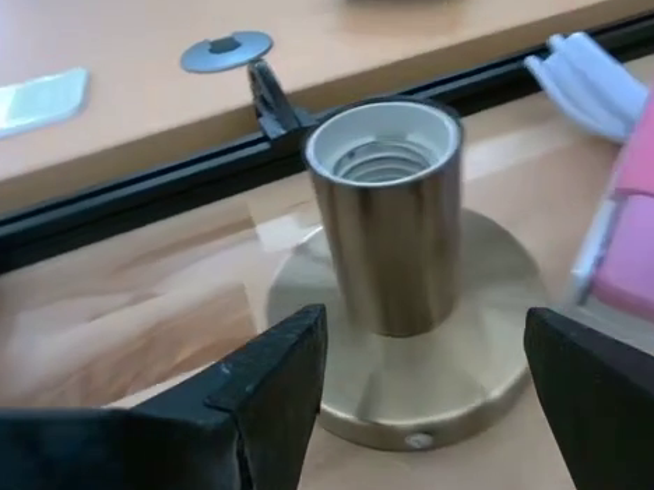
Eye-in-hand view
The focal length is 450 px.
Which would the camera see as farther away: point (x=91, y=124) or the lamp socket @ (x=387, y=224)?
The more distant is point (x=91, y=124).
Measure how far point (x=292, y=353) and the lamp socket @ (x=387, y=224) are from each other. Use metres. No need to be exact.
My estimate is 0.05 m.
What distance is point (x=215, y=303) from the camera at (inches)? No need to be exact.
Point (x=215, y=303) sits about 7 in away.
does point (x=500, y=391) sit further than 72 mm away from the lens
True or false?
true
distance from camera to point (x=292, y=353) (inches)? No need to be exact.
About 3 in.
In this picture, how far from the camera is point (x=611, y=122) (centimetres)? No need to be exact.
It's roughly 21 cm from the lens.
